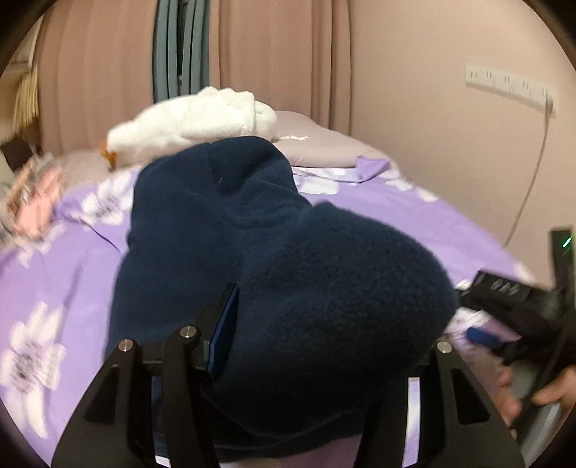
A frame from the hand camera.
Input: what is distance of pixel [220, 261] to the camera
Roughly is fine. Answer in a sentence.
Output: I'd say 5 inches.
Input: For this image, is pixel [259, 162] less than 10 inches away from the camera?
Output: yes
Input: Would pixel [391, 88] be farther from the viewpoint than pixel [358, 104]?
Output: no
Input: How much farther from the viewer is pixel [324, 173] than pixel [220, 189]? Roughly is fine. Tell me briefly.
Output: Around 16 inches deeper.
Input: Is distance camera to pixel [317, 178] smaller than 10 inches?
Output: no
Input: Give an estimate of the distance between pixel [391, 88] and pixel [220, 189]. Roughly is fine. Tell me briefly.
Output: About 49 inches, straight-line.
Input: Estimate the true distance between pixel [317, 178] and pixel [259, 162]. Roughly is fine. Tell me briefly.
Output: 15 inches
